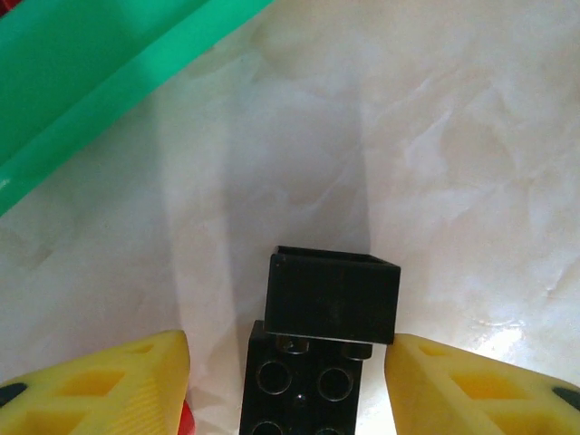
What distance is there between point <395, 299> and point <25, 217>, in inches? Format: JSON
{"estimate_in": 4.7}
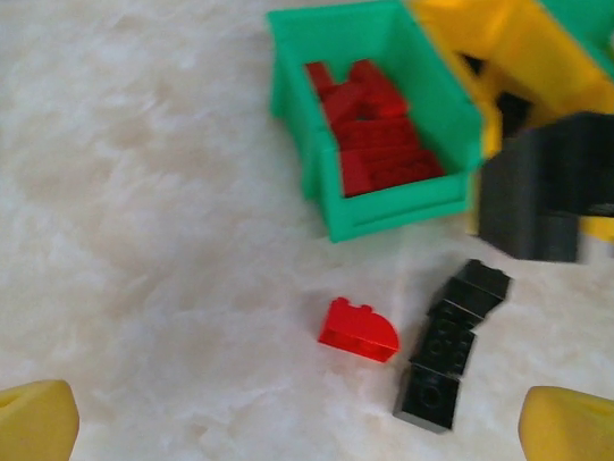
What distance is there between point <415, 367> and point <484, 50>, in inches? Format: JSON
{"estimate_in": 13.0}
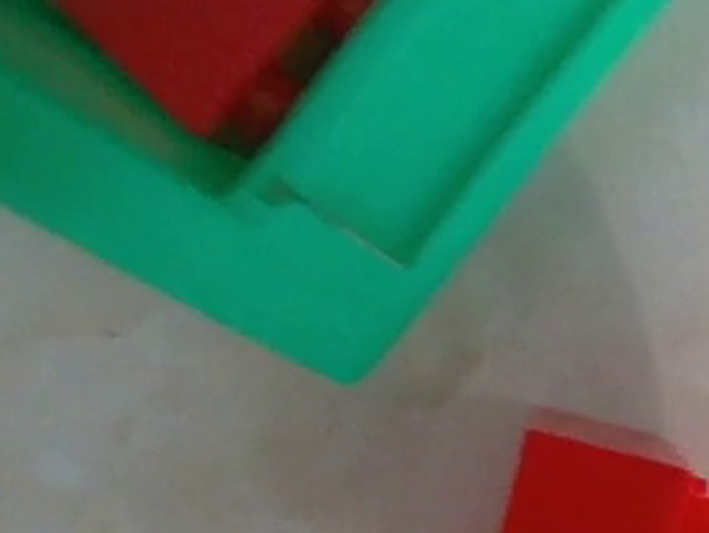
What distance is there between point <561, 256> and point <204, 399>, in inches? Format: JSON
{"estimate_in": 2.2}
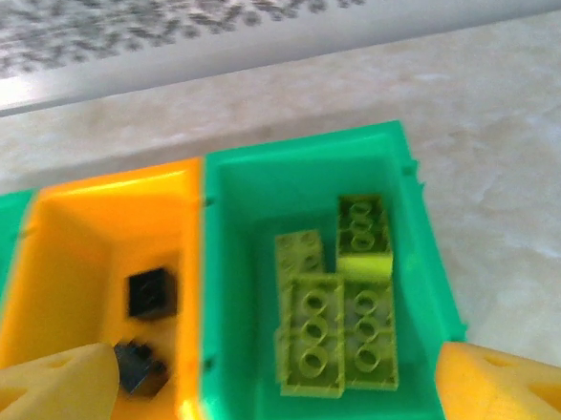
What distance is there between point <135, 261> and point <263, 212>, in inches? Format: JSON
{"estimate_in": 4.4}
